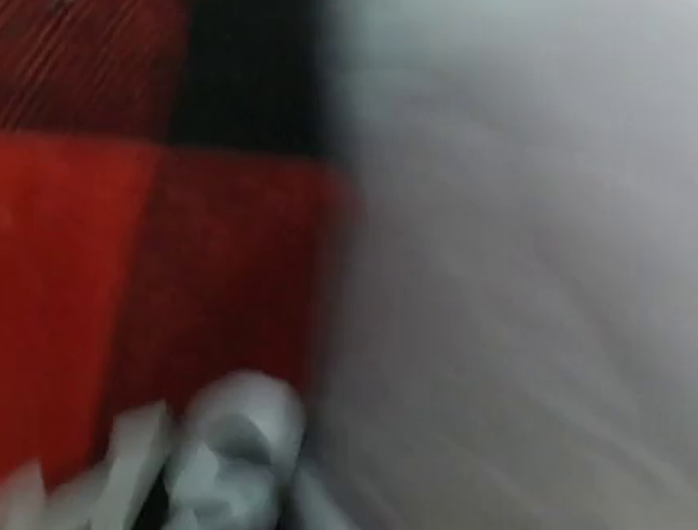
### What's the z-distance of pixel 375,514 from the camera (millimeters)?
95 mm

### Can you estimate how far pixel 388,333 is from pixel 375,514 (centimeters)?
2.8 cm

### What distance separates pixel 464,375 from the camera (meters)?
0.078 m

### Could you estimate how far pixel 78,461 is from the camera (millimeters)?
74 mm

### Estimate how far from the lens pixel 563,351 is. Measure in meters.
0.065 m

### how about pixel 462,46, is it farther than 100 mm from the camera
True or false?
False

